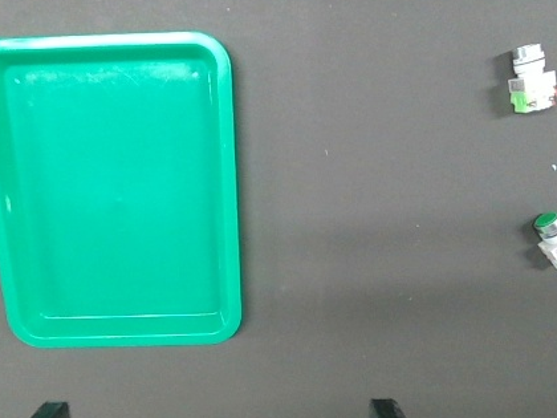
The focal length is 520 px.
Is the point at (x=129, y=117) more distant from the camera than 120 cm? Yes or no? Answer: no
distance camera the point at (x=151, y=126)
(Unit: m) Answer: Somewhere near 0.547 m.
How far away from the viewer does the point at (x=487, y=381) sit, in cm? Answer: Around 62.6 cm.
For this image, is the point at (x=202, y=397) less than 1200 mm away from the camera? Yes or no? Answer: yes
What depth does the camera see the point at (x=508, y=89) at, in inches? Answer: It's about 21.9 in away.
